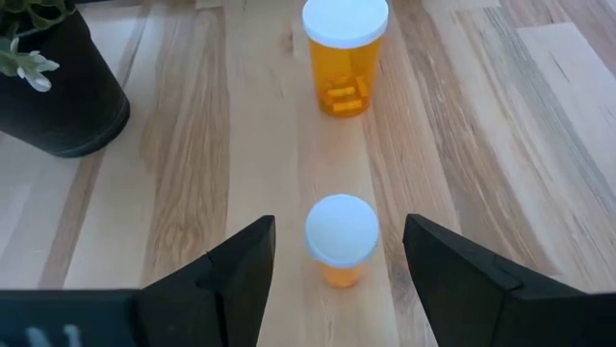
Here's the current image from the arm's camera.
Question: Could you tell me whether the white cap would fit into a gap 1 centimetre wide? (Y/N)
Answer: N

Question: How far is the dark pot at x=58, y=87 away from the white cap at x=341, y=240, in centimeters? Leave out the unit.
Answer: 17.5

